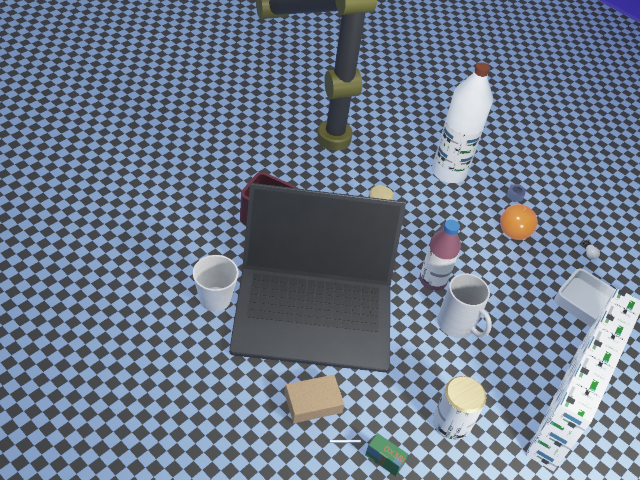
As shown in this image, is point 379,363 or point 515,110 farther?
point 515,110

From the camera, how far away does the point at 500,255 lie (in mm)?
1769

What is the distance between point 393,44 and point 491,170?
534mm

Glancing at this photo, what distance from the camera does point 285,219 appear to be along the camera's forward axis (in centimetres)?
159.9

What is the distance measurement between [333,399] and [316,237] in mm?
342

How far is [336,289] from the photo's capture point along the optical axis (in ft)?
5.38

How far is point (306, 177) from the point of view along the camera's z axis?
186.4 cm

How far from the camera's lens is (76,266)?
1.62 metres

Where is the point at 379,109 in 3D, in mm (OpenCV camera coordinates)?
(155, -339, 2056)

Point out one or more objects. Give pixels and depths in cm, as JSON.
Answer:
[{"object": "box", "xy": [386, 454], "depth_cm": 138.1}, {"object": "mug", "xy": [461, 314], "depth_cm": 155.0}]

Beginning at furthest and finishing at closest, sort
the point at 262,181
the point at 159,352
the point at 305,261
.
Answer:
the point at 262,181 > the point at 305,261 > the point at 159,352

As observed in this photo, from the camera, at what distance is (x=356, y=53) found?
174.7 centimetres

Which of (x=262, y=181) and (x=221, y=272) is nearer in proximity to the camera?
(x=221, y=272)

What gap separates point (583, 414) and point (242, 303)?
0.68 meters

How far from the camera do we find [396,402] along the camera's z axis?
1496 mm

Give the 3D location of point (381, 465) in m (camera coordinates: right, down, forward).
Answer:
(0.109, 0.400, 1.404)

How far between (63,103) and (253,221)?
669 mm

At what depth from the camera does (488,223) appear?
1830mm
